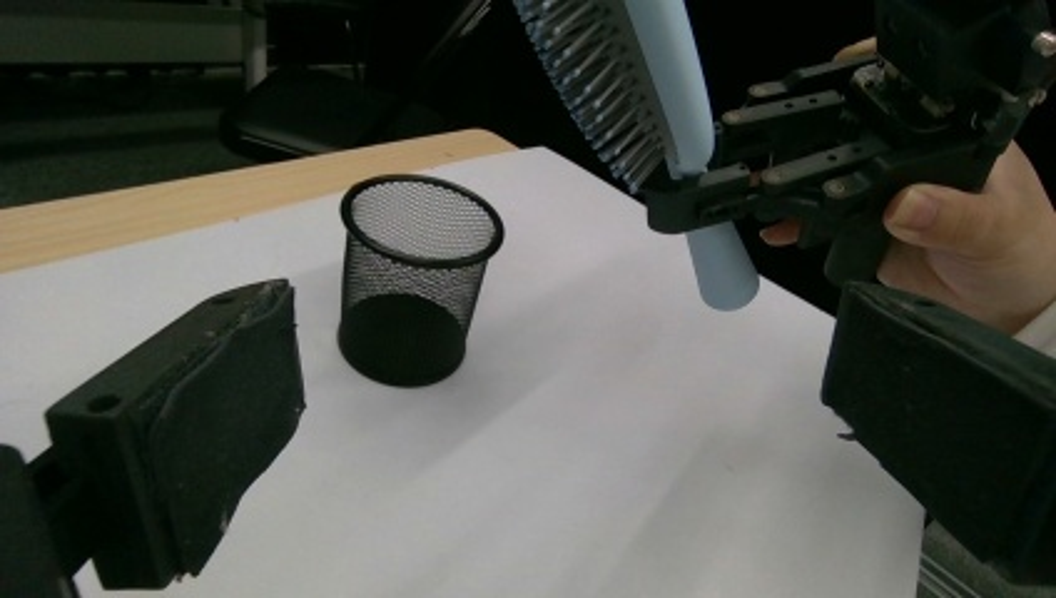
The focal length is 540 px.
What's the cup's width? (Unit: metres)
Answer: about 0.075 metres
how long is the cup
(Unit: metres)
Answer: about 0.128 metres
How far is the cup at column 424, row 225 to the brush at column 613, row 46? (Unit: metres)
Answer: about 0.211 metres
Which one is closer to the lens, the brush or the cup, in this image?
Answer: the brush
